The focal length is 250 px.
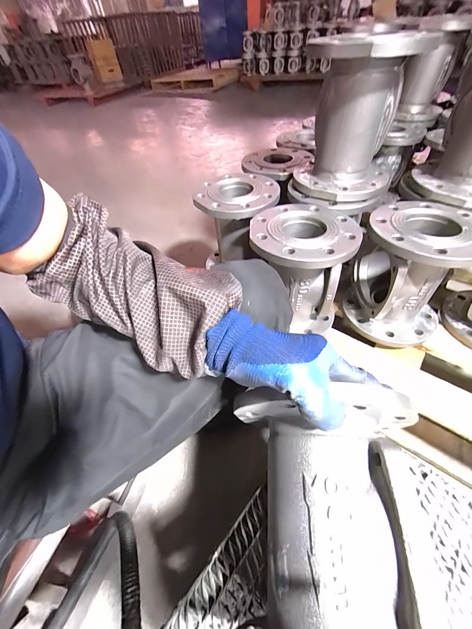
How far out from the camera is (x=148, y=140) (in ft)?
7.423

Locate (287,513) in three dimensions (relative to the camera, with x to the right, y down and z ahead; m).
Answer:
(0.046, 0.175, 0.224)

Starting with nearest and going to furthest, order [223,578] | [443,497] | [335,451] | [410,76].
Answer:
1. [335,451]
2. [223,578]
3. [443,497]
4. [410,76]

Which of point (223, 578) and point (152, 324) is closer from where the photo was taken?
point (152, 324)

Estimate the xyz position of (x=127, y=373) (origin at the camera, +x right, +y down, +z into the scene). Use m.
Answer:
(-0.121, 0.065, 0.282)

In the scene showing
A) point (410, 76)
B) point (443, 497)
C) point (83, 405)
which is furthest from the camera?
point (410, 76)

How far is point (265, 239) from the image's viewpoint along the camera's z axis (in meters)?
0.429

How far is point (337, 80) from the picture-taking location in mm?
407

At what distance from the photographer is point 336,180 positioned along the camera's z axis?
51.0cm

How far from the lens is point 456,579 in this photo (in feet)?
0.981

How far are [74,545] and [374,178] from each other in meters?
0.939

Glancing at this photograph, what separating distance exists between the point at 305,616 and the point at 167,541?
41.9cm

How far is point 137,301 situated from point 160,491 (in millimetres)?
503

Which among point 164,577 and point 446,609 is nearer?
point 446,609

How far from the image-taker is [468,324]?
52.7 centimetres

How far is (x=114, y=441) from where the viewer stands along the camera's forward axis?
0.296m

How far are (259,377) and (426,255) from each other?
337mm

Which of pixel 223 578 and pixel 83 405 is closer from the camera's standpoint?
pixel 83 405

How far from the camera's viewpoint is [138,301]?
9.41 inches

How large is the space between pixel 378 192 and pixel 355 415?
444 millimetres

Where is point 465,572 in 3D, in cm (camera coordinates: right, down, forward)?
(27.3, 30.7, 30.2)

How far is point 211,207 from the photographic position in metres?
0.525

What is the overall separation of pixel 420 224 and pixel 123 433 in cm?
57.5
